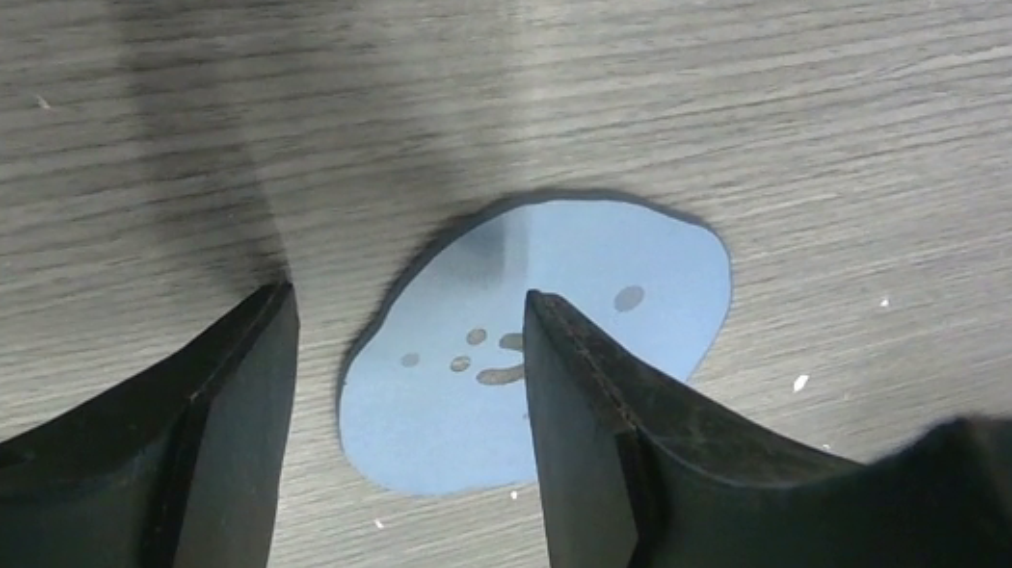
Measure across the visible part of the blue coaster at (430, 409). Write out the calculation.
Physical size ≈ 8.7 cm
Edges: (348, 453), (694, 223)
Apparent size = √((694 − 348)² + (453 − 223)²) = 415 px
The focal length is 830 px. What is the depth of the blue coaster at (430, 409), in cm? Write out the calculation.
Depth = focal length × physical size ÷ apparent size = 830 × 8.7 ÷ 415 = 17.4 cm
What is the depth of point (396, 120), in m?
0.136
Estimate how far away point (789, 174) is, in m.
0.171
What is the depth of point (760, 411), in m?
0.218
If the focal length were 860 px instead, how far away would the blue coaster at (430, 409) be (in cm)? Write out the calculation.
Depth = focal length × physical size ÷ apparent size = 860 × 8.7 ÷ 415 = 18.0 cm
